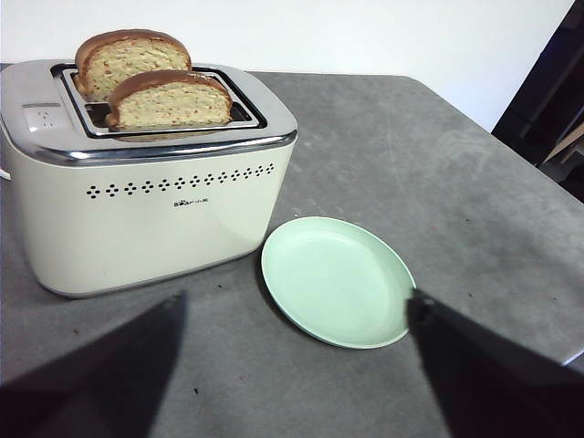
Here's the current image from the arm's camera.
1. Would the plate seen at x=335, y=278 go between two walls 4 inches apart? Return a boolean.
False
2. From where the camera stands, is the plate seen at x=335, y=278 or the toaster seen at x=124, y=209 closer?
The toaster.
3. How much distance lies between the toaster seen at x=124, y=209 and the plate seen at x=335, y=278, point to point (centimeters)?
~27.0 centimeters.
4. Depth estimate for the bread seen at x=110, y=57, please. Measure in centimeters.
~36.5 centimeters.
